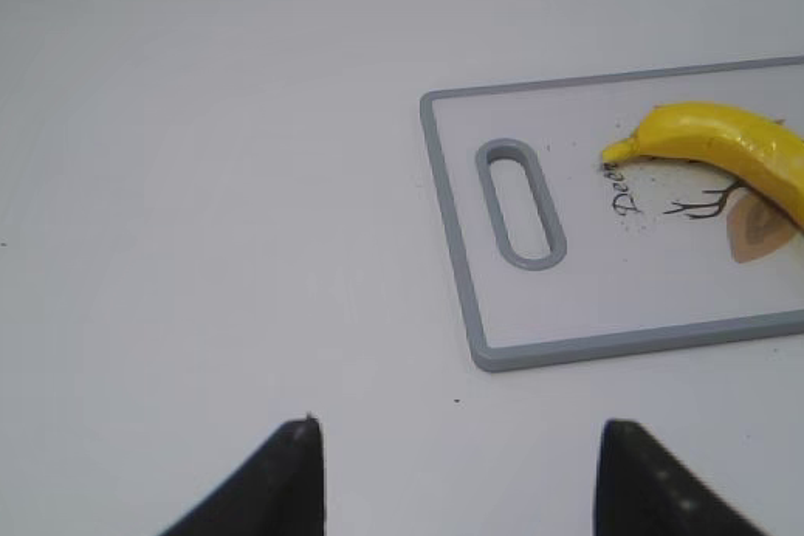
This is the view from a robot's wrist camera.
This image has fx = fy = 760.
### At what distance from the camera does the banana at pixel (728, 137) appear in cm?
46.1

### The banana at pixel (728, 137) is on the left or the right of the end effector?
right

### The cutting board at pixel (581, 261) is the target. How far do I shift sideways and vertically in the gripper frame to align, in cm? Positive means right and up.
(7.4, -7.2)

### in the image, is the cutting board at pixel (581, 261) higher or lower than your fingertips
higher

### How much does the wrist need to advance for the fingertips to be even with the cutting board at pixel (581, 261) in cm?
31.1

